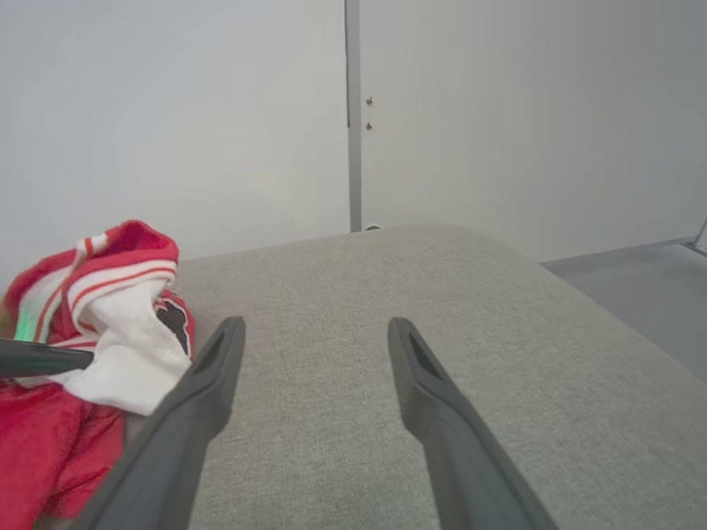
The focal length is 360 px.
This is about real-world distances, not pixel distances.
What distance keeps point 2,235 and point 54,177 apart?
12.3 cm

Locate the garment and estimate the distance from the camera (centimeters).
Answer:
[123, 295], 17.3 centimeters

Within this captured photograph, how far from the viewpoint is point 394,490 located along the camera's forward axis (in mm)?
175

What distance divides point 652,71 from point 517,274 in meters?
0.609

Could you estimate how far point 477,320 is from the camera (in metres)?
0.283

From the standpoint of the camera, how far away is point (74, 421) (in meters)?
0.163

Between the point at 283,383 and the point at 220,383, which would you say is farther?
the point at 283,383

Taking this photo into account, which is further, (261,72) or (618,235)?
(618,235)

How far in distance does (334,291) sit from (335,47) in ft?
1.207

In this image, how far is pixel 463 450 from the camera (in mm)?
69

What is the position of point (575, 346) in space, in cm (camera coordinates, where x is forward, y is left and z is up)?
(25.9, -14.7, -5.4)

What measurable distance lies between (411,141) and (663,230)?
69.5cm

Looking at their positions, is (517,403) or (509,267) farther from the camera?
(509,267)

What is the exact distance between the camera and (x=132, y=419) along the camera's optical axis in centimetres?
19.7

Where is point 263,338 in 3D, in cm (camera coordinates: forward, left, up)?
(26.3, 6.7, -5.5)

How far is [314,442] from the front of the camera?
194 millimetres

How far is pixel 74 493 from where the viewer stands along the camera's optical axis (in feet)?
0.491

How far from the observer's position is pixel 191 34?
1.397 ft
